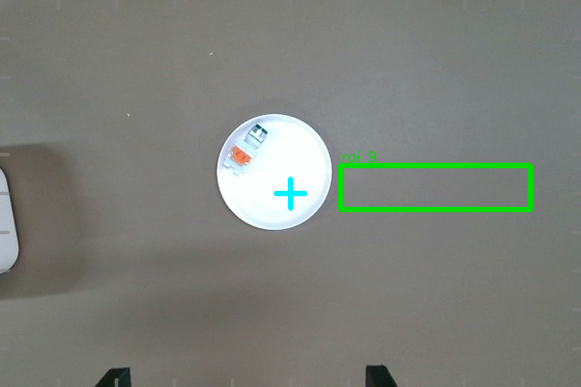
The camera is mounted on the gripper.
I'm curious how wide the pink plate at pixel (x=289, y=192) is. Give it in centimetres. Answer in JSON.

{"answer_cm": 18.7}

